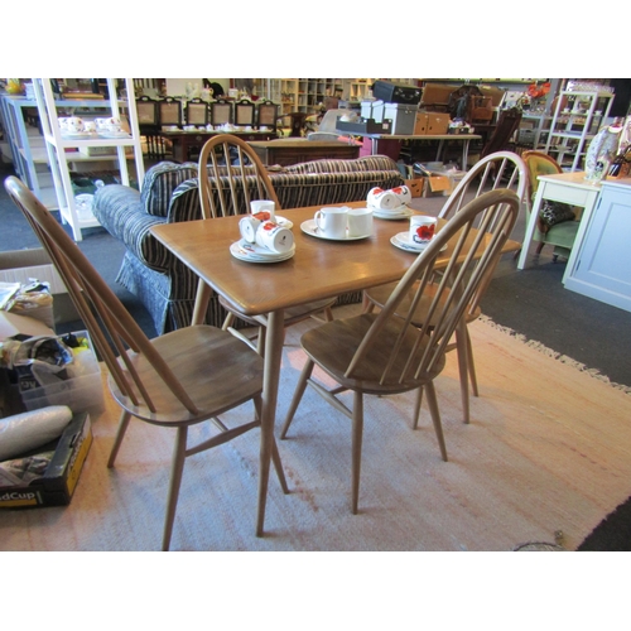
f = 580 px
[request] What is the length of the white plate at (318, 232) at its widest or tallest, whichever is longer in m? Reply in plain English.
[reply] About 0.18 meters, I think.
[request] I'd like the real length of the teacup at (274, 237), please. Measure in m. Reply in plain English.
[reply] Roughly 0.09 meters at its longest.
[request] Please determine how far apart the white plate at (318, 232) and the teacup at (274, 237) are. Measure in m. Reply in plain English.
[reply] Around 0.22 meters.
